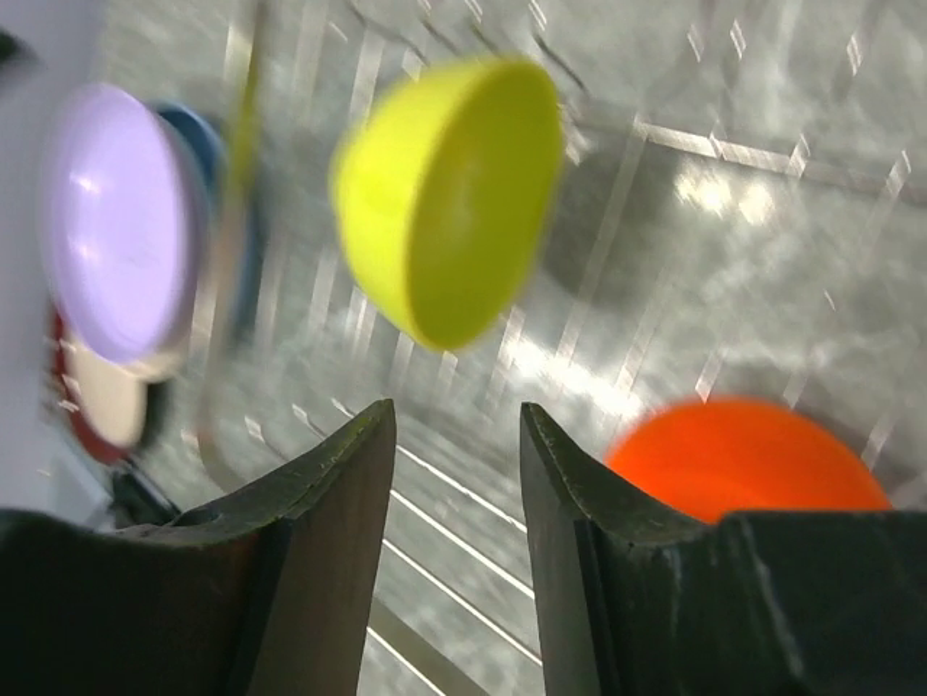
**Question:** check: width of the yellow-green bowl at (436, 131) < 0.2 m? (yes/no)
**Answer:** yes

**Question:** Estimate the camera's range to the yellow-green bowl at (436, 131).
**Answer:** 0.165 m

